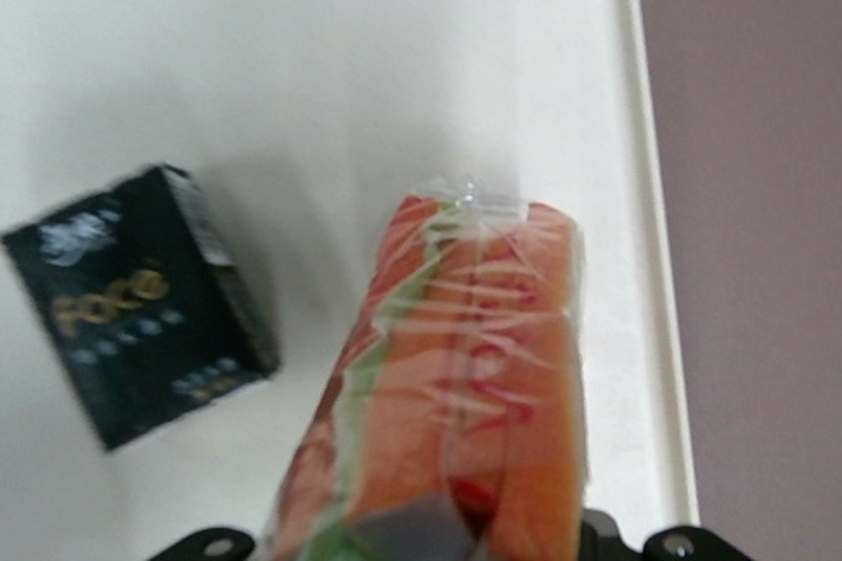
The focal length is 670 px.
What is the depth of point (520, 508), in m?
0.08
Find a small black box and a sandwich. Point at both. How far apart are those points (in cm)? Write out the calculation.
Small black box: at (139, 303), depth ~ 19.7 cm
Sandwich: at (468, 378), depth ~ 10.3 cm
Difference in the image plane ~ 10.5 cm
Depth difference = 19.7 - 10.3 = 9.4 cm
Total distance = sqrt(difference in the image plane**2 + depth difference**2) = sqrt(10.5**2 + 9.4**2) = 14.1 cm
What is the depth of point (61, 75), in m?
0.22
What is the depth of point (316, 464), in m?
0.09
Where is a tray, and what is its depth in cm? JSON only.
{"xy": [309, 21], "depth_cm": 23.3}
